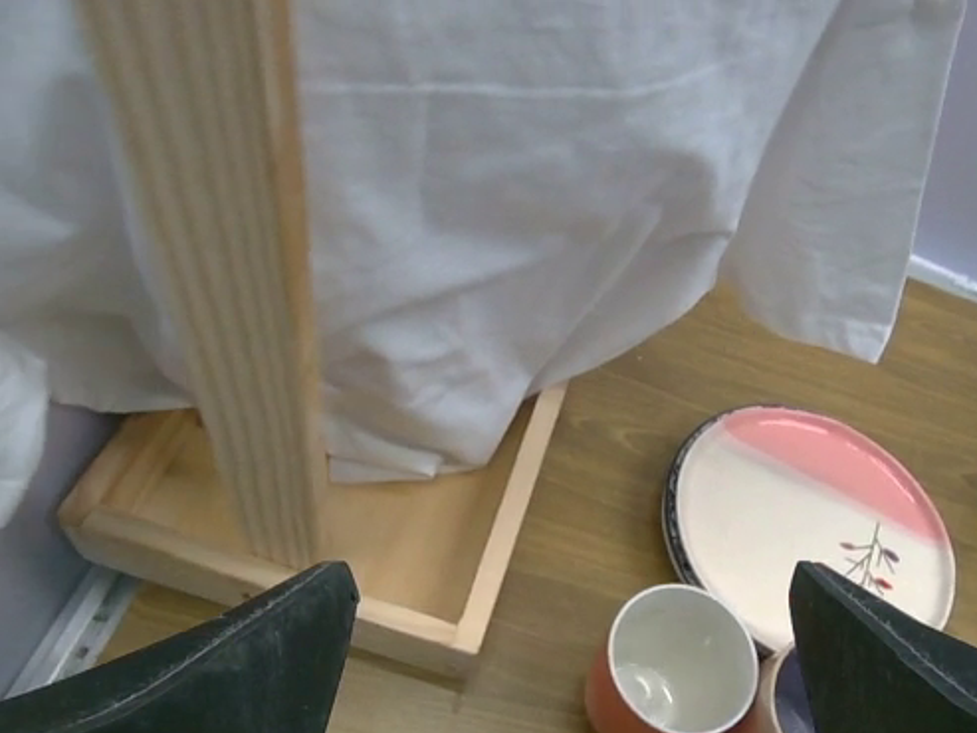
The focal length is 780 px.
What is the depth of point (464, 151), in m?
0.279
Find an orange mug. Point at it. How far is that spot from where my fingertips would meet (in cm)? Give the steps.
Where the fingertips would meet: at (570, 581), depth ≈ 14.9 cm
Orange mug: at (670, 682), depth ≈ 48.3 cm
Forward = object depth - fingertip depth = 48.3 - 14.9 = 33.4 cm
Right of the fingertips ≈ 4.8 cm
Down from the fingertips ≈ 10.5 cm
Straight-line distance = sqrt(forward^2 + right^2 + down^2) = sqrt(33.4^2 + 4.8^2 + 10.5^2) = 35.3 cm
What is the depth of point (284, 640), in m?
0.118
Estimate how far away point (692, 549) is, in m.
0.503
